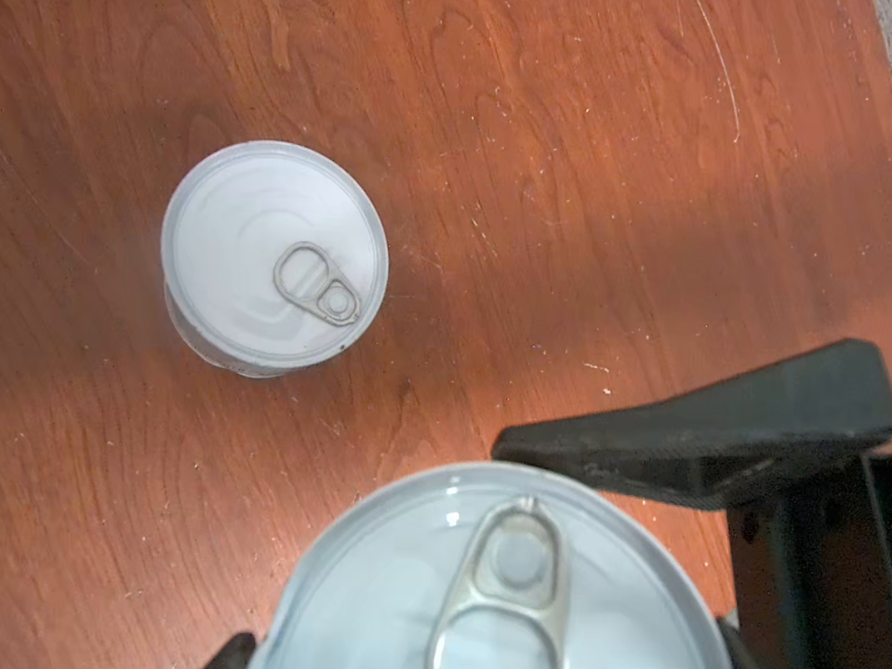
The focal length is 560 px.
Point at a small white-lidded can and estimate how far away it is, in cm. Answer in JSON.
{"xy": [276, 249], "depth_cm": 19.7}
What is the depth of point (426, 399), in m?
0.282
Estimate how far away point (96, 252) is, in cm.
22.3
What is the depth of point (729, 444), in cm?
11.4
